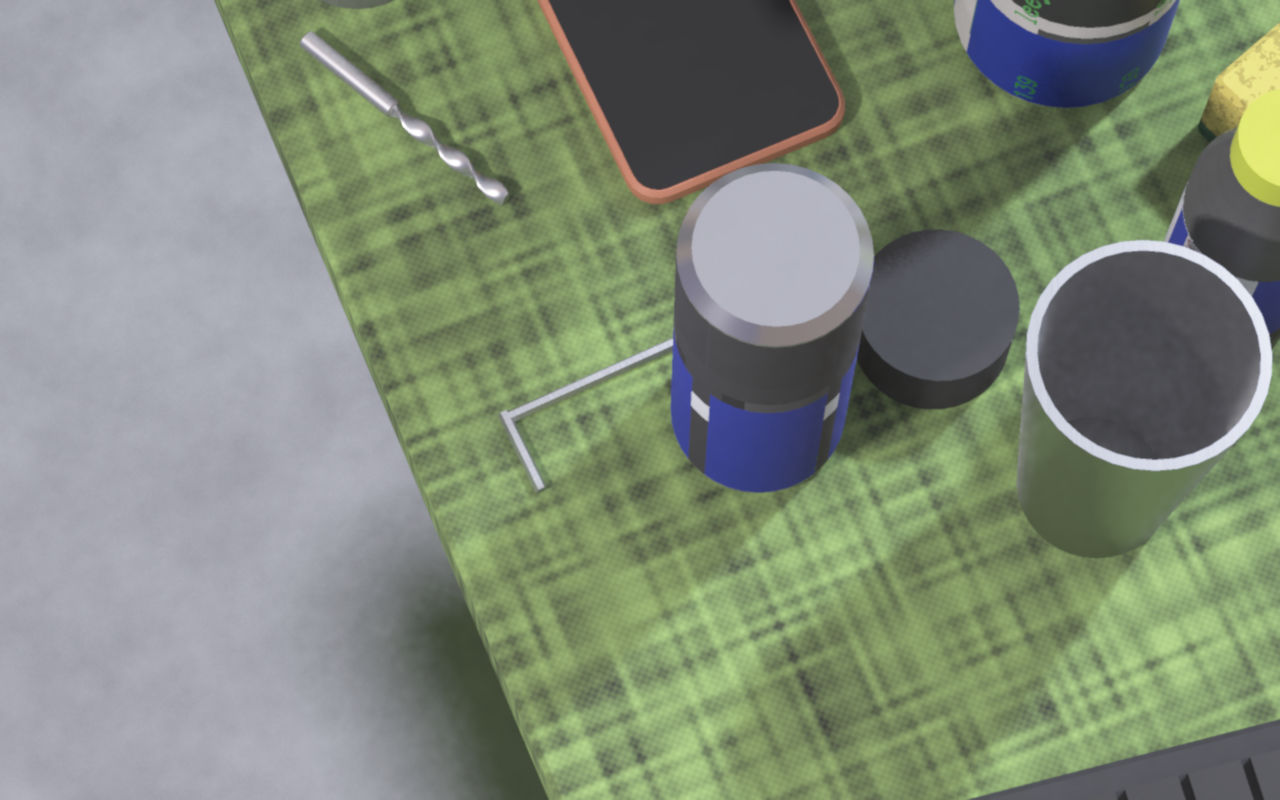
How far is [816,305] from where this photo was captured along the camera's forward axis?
86.9 centimetres

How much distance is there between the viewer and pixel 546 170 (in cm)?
102.8

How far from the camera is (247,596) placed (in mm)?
1661

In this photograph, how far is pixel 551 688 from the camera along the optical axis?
38.25 inches

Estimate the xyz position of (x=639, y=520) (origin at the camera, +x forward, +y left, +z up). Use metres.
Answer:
(0.989, 0.000, -0.036)

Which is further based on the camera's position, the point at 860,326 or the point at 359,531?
the point at 359,531

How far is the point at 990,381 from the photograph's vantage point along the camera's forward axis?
0.998 metres

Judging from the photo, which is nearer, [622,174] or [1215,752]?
[1215,752]

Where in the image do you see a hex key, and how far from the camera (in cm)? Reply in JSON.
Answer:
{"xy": [563, 394], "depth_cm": 99.9}

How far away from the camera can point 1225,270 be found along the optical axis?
2.936 feet

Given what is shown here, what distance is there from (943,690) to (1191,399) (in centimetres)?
11.3

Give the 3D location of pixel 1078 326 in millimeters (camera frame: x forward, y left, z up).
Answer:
(932, -125, 21)

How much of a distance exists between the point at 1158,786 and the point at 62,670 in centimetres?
82.9

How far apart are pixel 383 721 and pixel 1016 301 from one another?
722mm

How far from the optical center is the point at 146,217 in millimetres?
1731

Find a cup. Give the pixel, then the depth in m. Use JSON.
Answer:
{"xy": [1133, 391], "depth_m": 0.975}

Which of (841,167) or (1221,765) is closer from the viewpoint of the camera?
(1221,765)

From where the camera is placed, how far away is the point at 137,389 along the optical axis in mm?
1698
